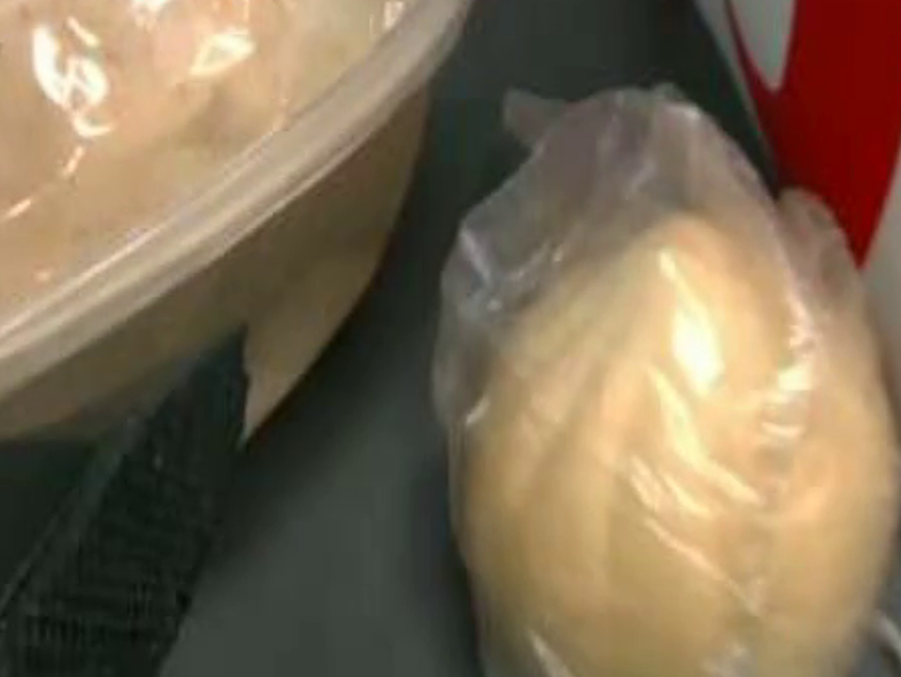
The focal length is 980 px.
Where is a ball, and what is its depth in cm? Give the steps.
Position in the image: (677, 463)
Edges: (446, 473), (888, 397)
Span in the image = √((888 - 446)² + (473 - 397)²) = 448 px
Real span ≈ 7.3 cm
Depth = focal length × real span / span in the image = 980 × 7.3 / 448 = 16.0 cm
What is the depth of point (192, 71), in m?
0.267
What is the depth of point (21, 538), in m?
0.082
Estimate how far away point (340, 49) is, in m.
0.252
